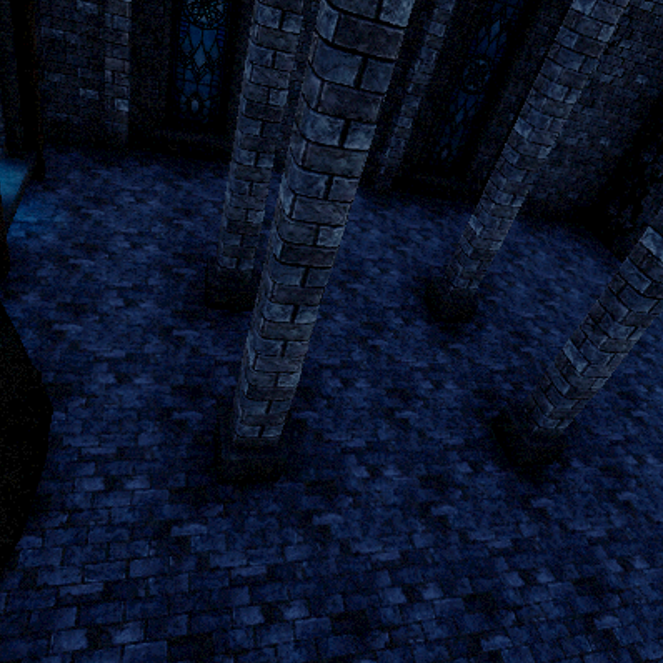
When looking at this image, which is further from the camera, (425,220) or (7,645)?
(425,220)

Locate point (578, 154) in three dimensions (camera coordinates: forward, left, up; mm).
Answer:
(13534, -6420, 4605)

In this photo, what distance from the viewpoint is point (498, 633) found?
18.2 ft

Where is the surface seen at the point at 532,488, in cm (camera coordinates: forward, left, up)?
(715, -272, -212)

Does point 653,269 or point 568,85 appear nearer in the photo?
point 653,269

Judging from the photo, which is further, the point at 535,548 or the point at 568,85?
the point at 568,85

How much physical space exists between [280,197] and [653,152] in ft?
42.2

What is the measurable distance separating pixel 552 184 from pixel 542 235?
148cm

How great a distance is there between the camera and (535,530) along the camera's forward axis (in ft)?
21.8

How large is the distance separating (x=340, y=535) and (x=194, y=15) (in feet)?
31.8

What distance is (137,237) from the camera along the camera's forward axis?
29.9ft

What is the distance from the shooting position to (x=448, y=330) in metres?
9.43

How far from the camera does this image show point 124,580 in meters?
5.05

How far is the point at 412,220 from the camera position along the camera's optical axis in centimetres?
1241

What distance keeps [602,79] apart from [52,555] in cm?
1401

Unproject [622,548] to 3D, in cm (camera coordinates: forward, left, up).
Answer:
(677, -375, -279)

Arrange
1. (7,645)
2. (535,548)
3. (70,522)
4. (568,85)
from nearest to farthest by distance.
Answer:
(7,645), (70,522), (535,548), (568,85)

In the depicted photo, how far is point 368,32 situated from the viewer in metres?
3.26

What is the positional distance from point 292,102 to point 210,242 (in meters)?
4.02

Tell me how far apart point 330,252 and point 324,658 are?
3715 millimetres

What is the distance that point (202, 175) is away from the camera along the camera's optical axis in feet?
37.3

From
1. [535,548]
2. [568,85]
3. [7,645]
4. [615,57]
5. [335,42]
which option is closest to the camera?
[335,42]

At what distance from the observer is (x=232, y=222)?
7361 mm
